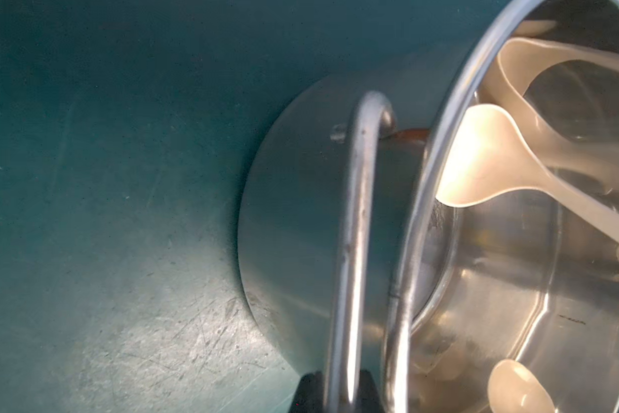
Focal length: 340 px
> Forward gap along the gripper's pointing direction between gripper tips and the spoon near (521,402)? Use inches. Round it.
3 in
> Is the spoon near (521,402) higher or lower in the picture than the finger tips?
Lower
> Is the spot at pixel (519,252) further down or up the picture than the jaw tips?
Up
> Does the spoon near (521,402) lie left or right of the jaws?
Right
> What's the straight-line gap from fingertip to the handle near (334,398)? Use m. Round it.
0.02 m
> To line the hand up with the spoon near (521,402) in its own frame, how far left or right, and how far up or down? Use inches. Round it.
Right: 5 in, down: 7 in
